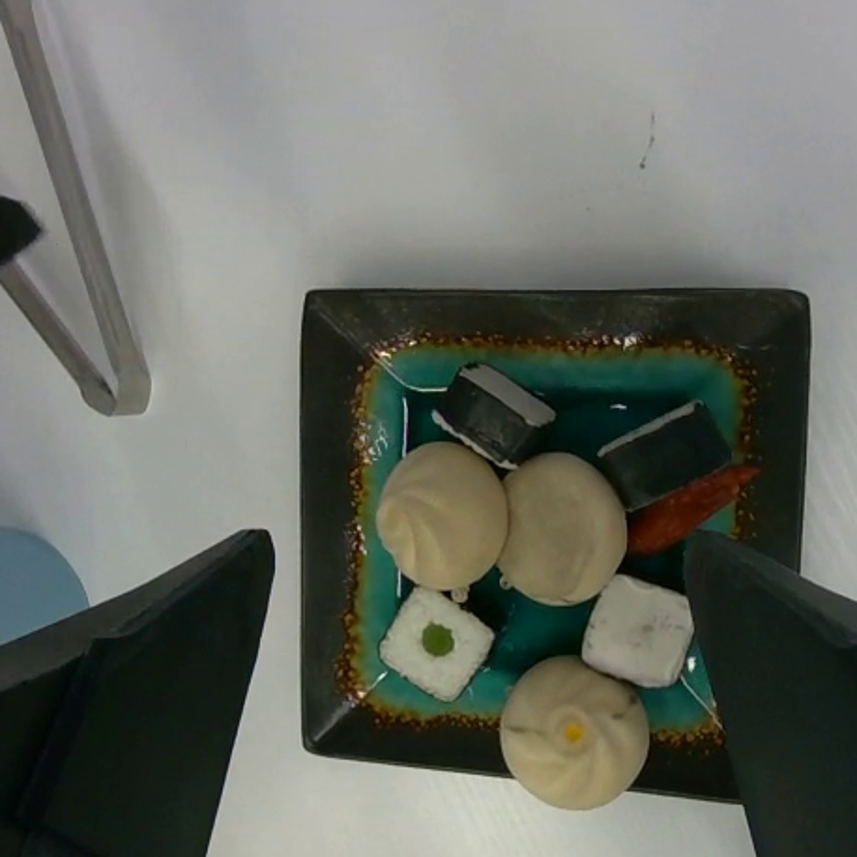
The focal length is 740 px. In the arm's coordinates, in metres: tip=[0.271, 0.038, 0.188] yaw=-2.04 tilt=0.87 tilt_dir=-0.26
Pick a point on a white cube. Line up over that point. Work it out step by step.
White cube: pixel (640, 622)
Spot straight below the gripper: (560, 496)
Error right in the image ≈ 0.029 m
Error up in the image ≈ -0.050 m
Image right, in the arm's axes = (cos(yaw), sin(yaw)) = (cos(-2.04), sin(-2.04)) = (-0.452, -0.892)
Image up, in the arm's axes = (-sin(yaw), cos(yaw)) = (0.892, -0.452)
Move = error right × image right + error up × image up = 0.029 × (-0.452, -0.892) + (-0.050) × (0.892, -0.452) = (-0.058, -0.003) m
New position = tip + move = (0.271, 0.038) + (-0.058, -0.003) = (0.213, 0.035) m
Distance to move = √((-0.058)² + (-0.003)²) = 0.058 m
Lined up before moving (within 0.02 m)? 0.058 ≥ 0.02, so no
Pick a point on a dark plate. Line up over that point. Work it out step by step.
Dark plate: pixel (616, 360)
Spot straight below the gripper: (560, 496)
Error right in the image ≈ 0.019 m
Error up in the image ≈ 0.053 m
Image right, in the arm's axes = (cos(yaw), sin(yaw)) = (cos(-2.04), sin(-2.04)) = (-0.452, -0.892)
Image up, in the arm's axes = (-sin(yaw), cos(yaw)) = (0.892, -0.452)
Move = error right × image right + error up × image up = 0.019 × (-0.452, -0.892) + 0.053 × (0.892, -0.452) = (0.039, -0.041) m
New position = tip + move = (0.271, 0.038) + (0.039, -0.041) = (0.310, -0.003) m
Distance to move = √(0.039² + (-0.041)²) = 0.057 m
Lined up before moving (within 0.02 m)? 0.057 ≥ 0.02, so no
